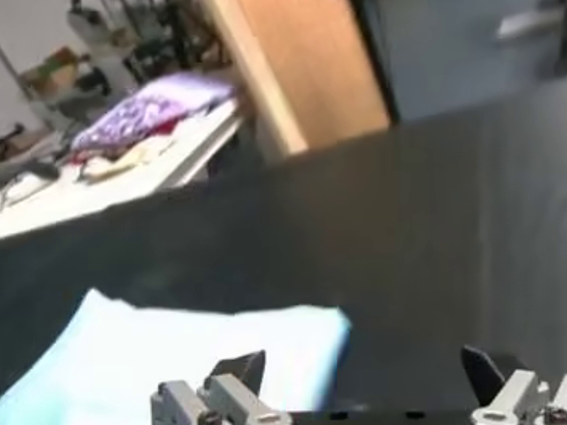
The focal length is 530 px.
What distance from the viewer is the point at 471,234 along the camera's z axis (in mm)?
472

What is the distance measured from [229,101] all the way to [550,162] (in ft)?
2.758

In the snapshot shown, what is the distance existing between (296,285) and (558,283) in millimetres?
228

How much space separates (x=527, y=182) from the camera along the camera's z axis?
52.7cm

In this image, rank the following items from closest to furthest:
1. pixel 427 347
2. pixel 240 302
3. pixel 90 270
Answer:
1. pixel 427 347
2. pixel 240 302
3. pixel 90 270

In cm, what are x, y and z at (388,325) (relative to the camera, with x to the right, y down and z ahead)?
(8.1, 8.6, 39.5)

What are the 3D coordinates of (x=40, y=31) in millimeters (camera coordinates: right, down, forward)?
(-1824, -1369, 4255)

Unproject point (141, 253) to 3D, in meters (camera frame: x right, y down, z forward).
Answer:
(-0.175, 0.052, 0.678)

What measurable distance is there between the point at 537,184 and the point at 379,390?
305 mm

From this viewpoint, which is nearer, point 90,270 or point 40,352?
point 40,352

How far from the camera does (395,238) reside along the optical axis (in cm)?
51.2

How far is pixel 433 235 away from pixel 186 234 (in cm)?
33.0

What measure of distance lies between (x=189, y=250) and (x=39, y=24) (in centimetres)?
425.2

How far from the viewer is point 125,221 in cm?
80.6

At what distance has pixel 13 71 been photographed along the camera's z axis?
4.033 meters

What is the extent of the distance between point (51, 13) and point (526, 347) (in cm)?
474.3

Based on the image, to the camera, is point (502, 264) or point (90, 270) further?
point (90, 270)

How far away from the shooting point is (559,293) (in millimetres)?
362

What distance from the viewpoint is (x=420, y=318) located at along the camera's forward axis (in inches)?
15.36

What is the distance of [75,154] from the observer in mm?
1137

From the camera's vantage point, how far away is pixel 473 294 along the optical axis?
39.5 centimetres

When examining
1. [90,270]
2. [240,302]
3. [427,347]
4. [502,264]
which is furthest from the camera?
[90,270]

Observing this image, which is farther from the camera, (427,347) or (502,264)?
(502,264)
